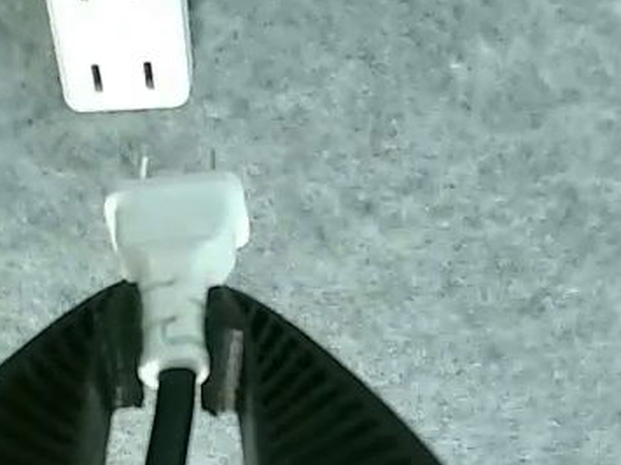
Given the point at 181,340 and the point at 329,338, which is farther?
the point at 329,338

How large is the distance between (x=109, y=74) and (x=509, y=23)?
9.7cm

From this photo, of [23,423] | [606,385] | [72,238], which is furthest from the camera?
[606,385]

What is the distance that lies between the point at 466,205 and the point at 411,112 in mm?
31

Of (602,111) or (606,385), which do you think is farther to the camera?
(606,385)

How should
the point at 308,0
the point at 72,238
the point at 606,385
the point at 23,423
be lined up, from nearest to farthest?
1. the point at 23,423
2. the point at 308,0
3. the point at 72,238
4. the point at 606,385

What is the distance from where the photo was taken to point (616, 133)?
209 millimetres

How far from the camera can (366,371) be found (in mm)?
243

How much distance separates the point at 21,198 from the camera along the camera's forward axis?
0.209 m

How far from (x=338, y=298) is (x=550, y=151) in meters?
0.070

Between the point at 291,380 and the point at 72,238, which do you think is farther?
the point at 72,238

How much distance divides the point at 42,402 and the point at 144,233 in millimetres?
36

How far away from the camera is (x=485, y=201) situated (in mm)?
216

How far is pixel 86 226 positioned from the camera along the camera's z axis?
0.215m

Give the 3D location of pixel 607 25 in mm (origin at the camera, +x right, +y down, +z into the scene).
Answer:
(71, -50, 195)

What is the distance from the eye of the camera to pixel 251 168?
20.8 cm

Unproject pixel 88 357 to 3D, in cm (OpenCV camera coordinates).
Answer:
(-3.0, 1.7, 10.7)

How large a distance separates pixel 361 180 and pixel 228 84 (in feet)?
0.144

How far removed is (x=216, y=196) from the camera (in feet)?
0.425

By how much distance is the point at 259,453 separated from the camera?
9.8 cm

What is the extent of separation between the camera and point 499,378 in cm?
24.6

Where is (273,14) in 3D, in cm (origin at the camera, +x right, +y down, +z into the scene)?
(-0.9, -5.3, 18.7)
